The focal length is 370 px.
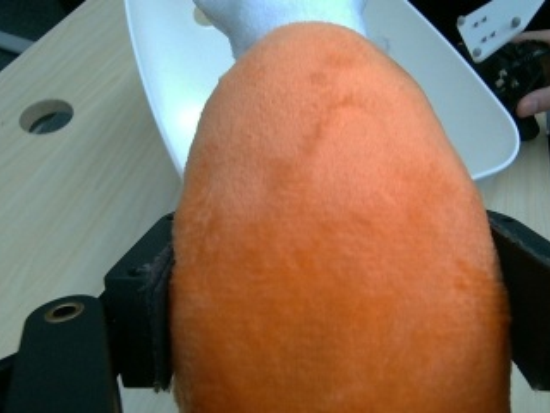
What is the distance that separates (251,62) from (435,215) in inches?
1.88

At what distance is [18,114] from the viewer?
0.39 metres

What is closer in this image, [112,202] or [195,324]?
[195,324]

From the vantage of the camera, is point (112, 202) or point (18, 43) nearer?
point (112, 202)

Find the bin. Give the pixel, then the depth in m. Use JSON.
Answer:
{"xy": [452, 112], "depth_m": 0.241}

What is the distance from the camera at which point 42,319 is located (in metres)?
0.06

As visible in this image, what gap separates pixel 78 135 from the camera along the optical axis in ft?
1.24

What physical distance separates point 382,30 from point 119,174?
0.854ft

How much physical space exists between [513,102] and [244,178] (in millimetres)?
339

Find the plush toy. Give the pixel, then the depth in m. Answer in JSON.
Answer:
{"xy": [332, 241], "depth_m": 0.061}

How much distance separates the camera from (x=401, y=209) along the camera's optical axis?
0.06 meters

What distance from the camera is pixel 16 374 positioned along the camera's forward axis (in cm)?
5.3

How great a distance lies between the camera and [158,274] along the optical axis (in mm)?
71

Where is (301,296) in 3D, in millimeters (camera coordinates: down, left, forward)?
(14, -4, 60)

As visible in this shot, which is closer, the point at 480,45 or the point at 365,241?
the point at 365,241

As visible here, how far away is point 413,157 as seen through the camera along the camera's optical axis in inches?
2.65

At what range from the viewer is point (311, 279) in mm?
60

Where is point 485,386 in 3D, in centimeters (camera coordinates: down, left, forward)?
(3.1, -3.7, 6.2)

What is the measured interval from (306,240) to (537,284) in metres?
0.04
